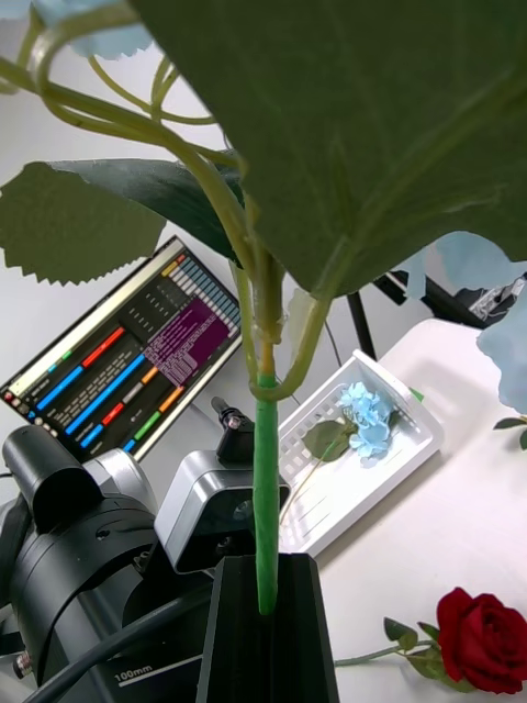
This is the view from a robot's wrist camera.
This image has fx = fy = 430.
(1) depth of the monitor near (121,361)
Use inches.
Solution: Approximately 76.6 inches
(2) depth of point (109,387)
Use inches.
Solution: Approximately 75.3 inches
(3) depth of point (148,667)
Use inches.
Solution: Approximately 5.9 inches
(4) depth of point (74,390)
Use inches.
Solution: Approximately 72.7 inches
